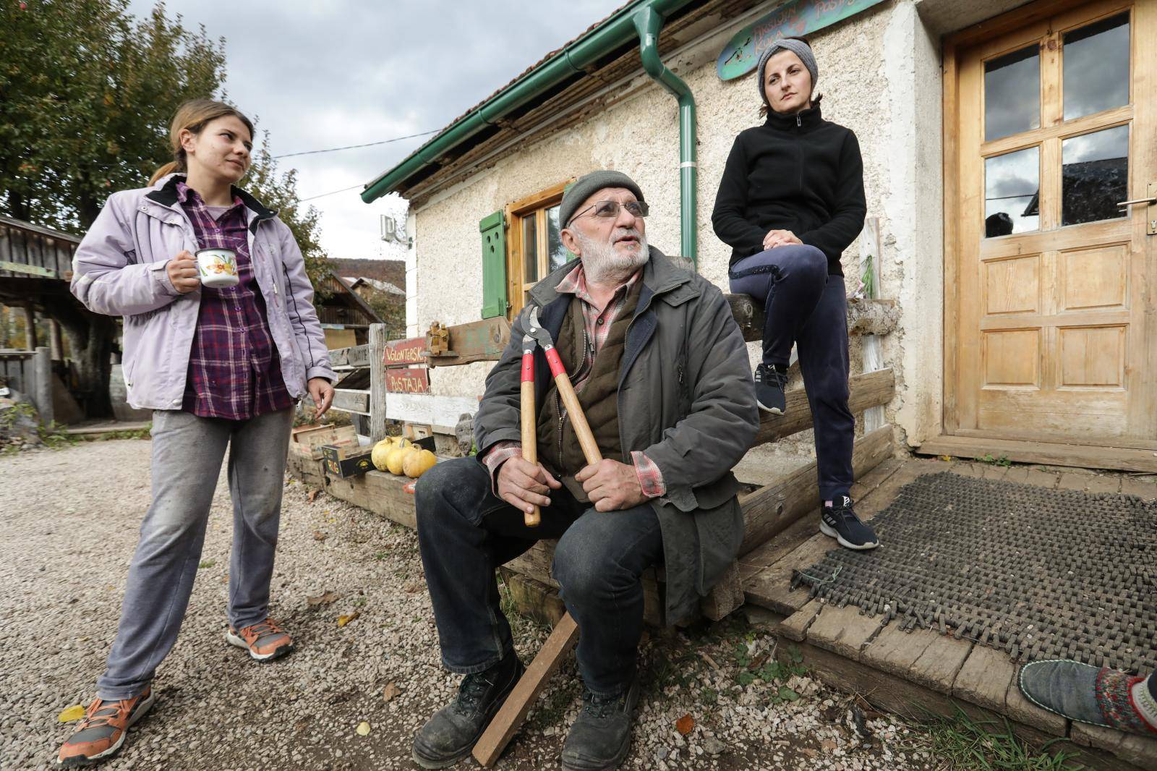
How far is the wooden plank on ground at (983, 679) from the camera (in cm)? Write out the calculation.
Endpoints: (998, 650), (979, 706)
Actual size ≈ 15.8 cm
Size in pixels = √((998 - 979)² + (706 - 650)²) = 59 px
Focal length ≈ 530 px
Distance from the camera = focal length × actual size / size in pixels = 530 × 15.8 / 59 = 141.9 cm
